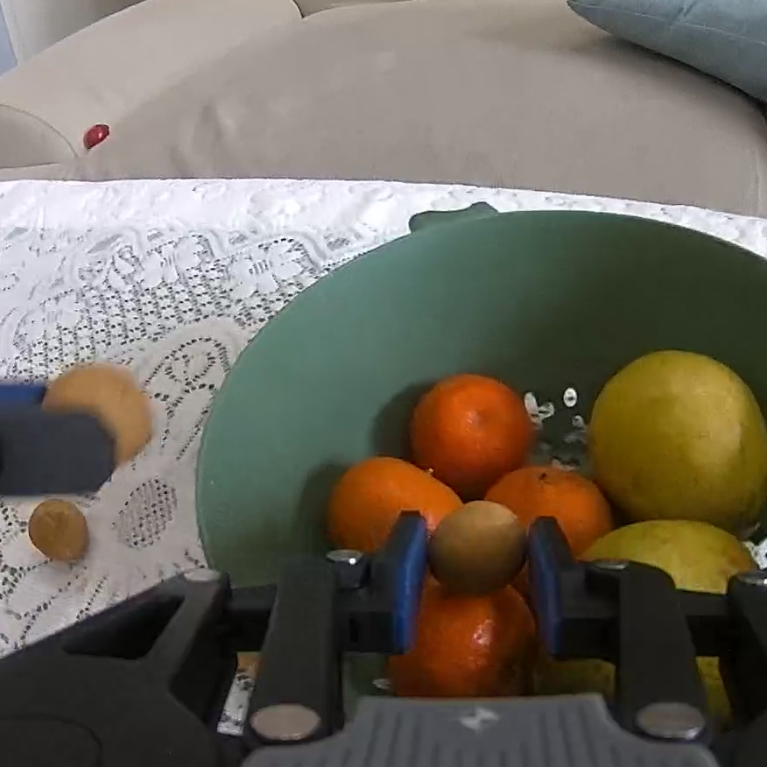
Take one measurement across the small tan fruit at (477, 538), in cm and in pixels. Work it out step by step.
Actual span ≈ 2.0 cm
Edges: (477, 501), (477, 595)
Span in pixels = 595 - 501 = 94 px
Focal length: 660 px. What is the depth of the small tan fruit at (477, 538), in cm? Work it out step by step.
Distance = focal length × actual span / span in pixels = 660 × 2.0 / 94 = 14.0 cm
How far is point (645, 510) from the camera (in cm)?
19.2
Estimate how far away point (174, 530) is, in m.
0.241
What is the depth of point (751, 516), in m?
0.186
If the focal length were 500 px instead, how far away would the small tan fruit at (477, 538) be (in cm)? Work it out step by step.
Distance = focal length × actual span / span in pixels = 500 × 2.0 / 94 = 10.6 cm
